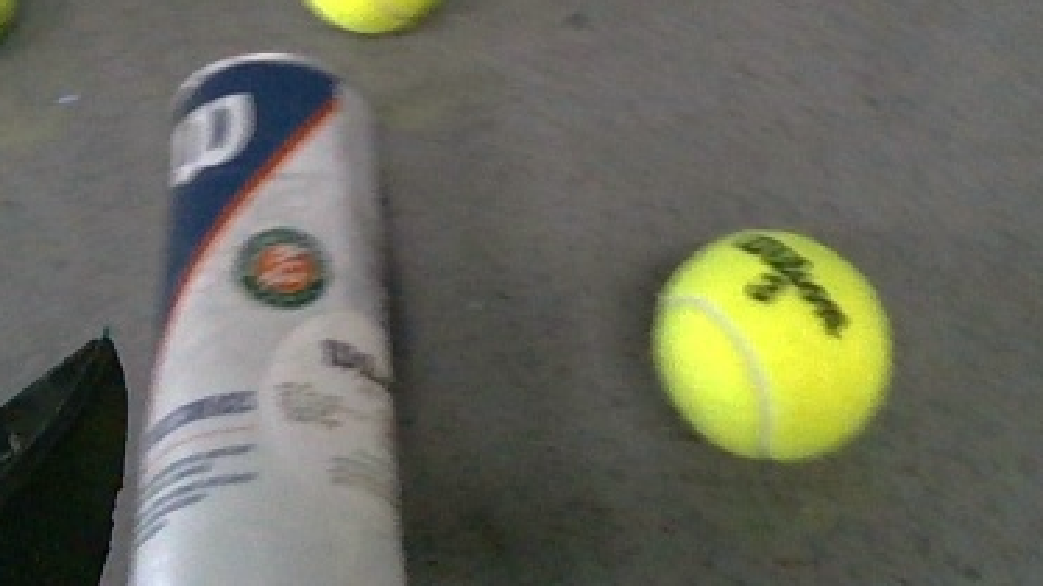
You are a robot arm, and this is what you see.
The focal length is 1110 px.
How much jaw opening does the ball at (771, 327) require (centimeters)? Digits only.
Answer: 6.6
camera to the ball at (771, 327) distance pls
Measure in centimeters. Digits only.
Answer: 30.3
